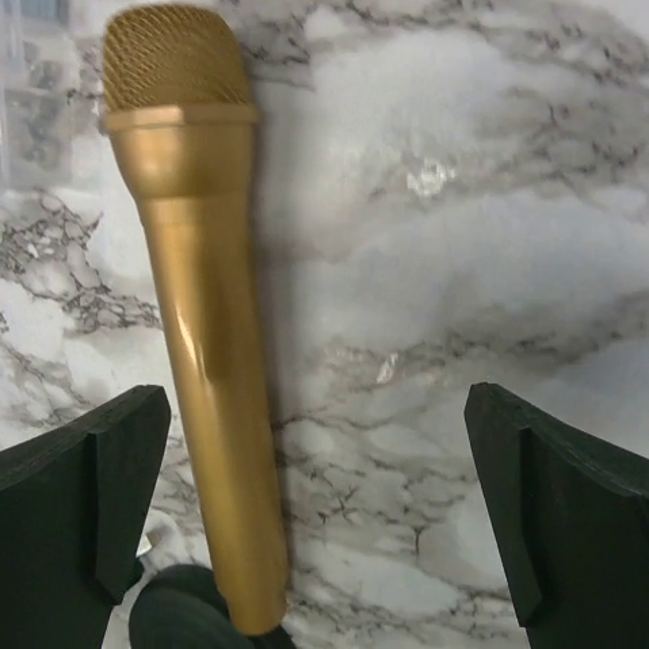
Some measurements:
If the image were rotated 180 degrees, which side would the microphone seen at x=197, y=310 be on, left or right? right
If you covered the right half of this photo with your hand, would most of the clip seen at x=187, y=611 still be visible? yes
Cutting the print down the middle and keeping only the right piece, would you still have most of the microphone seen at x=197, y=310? no
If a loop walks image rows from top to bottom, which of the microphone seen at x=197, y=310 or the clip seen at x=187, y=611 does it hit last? the clip
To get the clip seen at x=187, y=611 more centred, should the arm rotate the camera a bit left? yes
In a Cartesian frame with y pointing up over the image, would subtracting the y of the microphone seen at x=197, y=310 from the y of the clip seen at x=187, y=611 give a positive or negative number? negative
